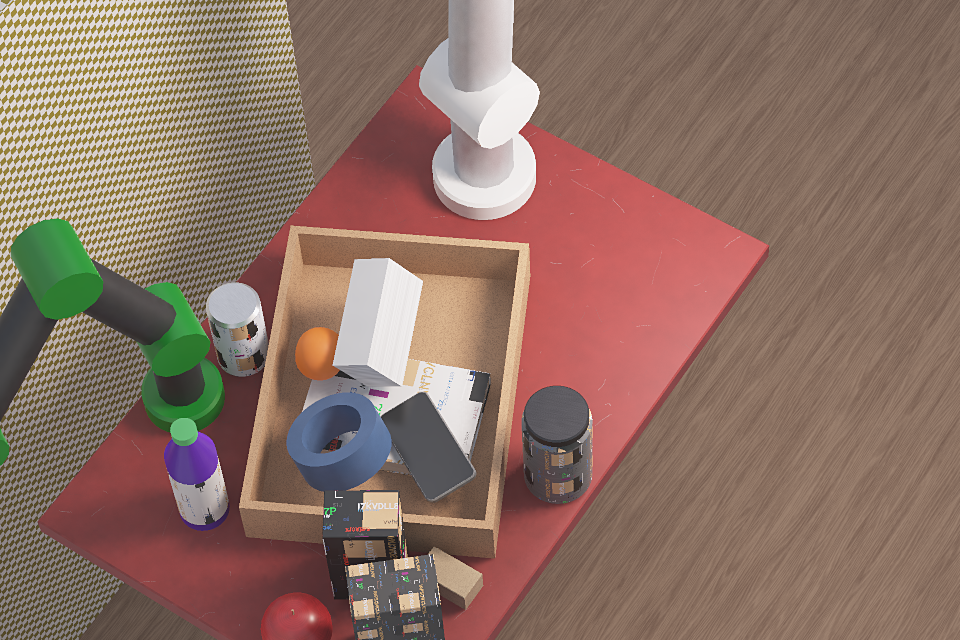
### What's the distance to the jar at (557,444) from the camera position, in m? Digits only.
3.04

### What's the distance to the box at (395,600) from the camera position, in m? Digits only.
2.91

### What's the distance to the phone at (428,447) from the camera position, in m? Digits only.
3.16

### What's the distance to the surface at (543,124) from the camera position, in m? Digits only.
4.51

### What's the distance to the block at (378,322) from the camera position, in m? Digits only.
3.16

